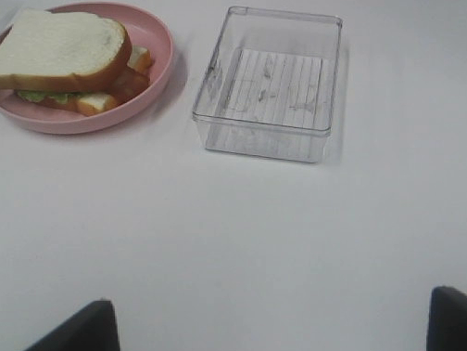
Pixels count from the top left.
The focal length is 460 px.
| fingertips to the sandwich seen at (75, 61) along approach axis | 38.5 centimeters |
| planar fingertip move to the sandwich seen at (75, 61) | 18.0 centimeters left, then 4.0 centimeters up |
